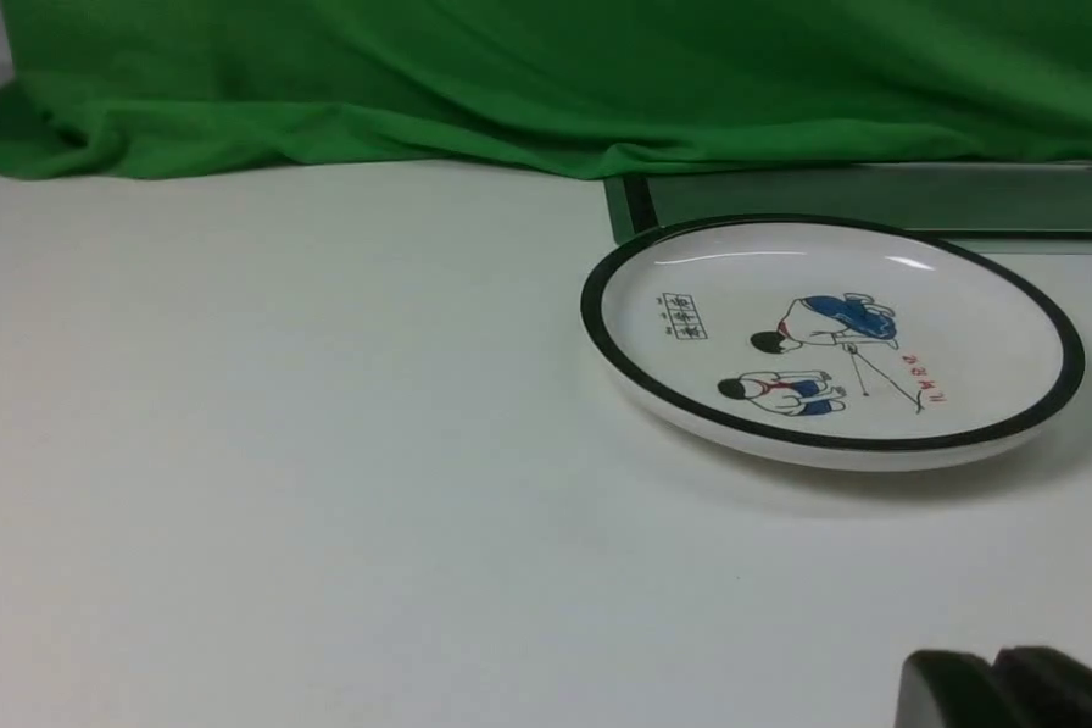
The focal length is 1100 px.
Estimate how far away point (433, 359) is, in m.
0.444
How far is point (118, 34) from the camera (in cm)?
58.5
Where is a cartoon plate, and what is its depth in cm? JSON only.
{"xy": [831, 343], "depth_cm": 45.0}
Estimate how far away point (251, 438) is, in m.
0.397
